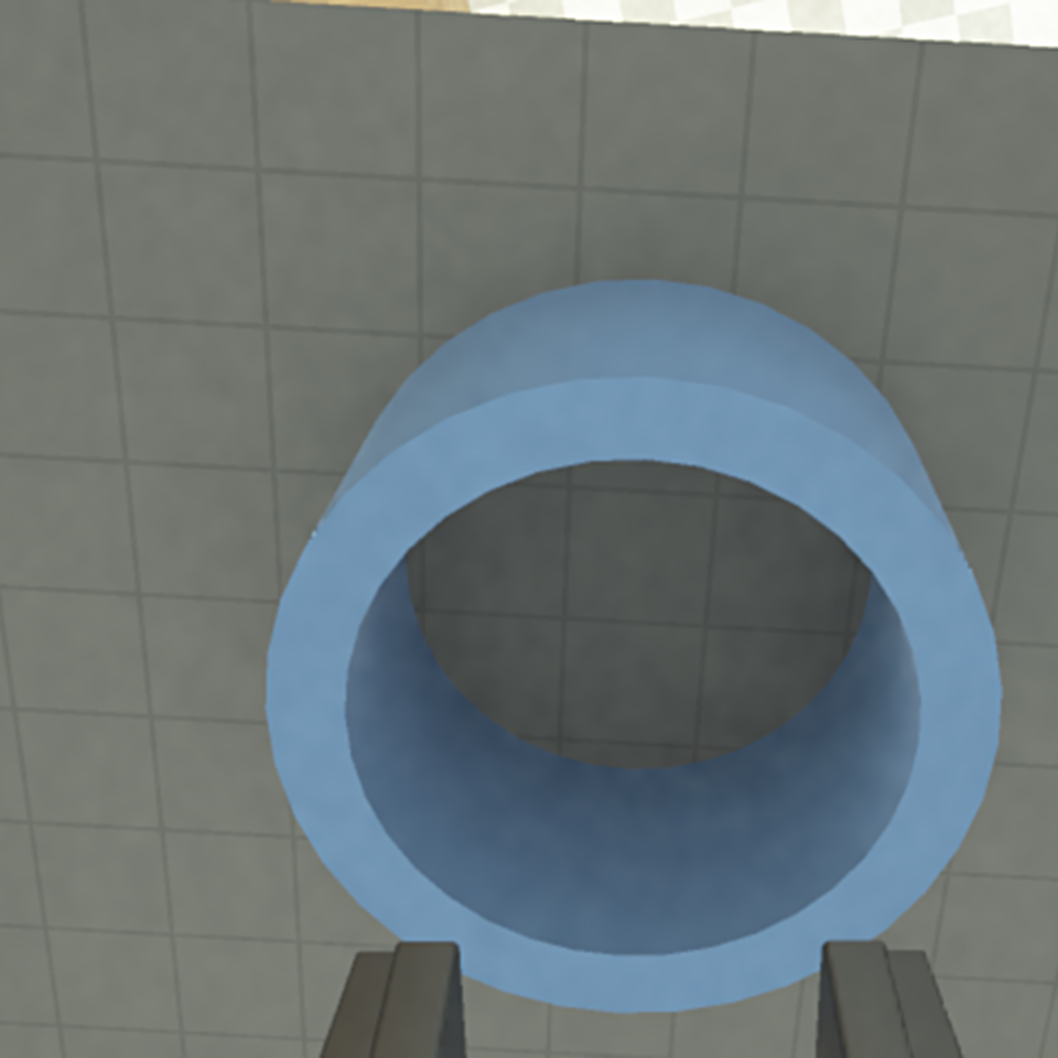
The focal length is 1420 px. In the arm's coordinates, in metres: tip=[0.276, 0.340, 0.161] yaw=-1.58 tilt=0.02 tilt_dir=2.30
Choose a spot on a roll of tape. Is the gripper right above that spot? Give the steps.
Roll of tape: at (618, 840)
Spot straight below the gripper: (651, 571)
Offset right in the picture ≈ -0.006 m
Offset up in the picture ≈ -0.038 m
Picture right, in the arm's axes = (cos(yaw), sin(yaw)) = (cos(-1.58), sin(-1.58)) = (-0.009, -1.000)
Picture up, in the arm's axes = (-sin(yaw), cos(yaw)) = (1.000, -0.009)
Move = offset right * picture right + offset up * picture up = -0.006 * (-0.009, -1.000) + (-0.038) * (1.000, -0.009) = (-0.038, 0.006) m
New position = tip + move = (0.276, 0.340) + (-0.038, 0.006) = (0.238, 0.346) m
Length of the move = sqrt((-0.038)^2 + 0.006^2) = 0.038 m
Lined up (within 0.02 m)? 0.038 >= 0.02, so no
